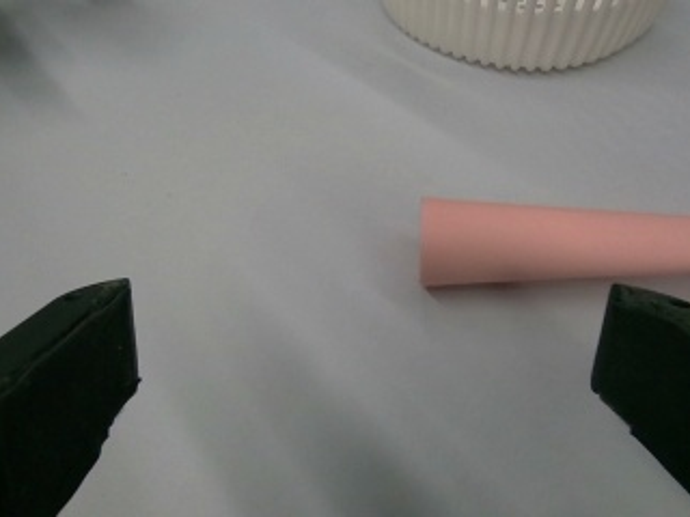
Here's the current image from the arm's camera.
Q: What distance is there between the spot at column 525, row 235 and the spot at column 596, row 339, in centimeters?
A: I get 4.2 cm.
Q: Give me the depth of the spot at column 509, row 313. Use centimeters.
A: About 16.4 cm from the camera.
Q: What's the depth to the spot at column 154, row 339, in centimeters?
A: I'd estimate 16.9 cm.
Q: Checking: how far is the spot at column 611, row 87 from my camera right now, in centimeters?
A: Somewhere near 22.5 cm.
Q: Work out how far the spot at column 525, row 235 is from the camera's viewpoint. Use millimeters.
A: I'd say 152 mm.
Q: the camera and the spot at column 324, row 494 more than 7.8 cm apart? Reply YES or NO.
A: YES
